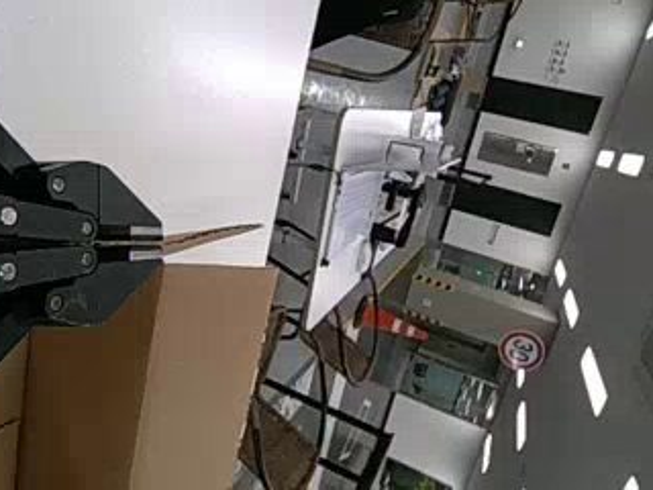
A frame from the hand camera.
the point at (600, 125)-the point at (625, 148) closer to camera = the point at (625, 148)
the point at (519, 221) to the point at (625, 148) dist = 2.63 m
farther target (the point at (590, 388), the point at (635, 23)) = the point at (635, 23)
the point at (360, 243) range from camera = 1.40 m
